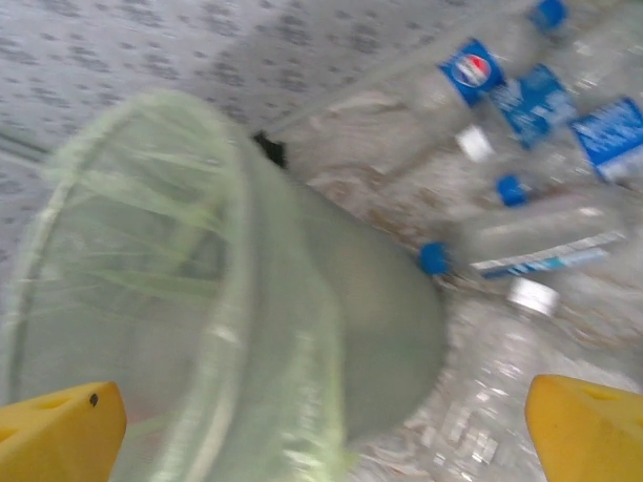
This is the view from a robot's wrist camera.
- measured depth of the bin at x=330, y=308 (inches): 7.5
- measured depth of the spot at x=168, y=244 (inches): 15.1
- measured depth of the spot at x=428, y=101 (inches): 16.2
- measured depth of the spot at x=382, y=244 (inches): 12.7
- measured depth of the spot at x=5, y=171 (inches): 25.8
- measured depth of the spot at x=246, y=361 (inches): 6.0
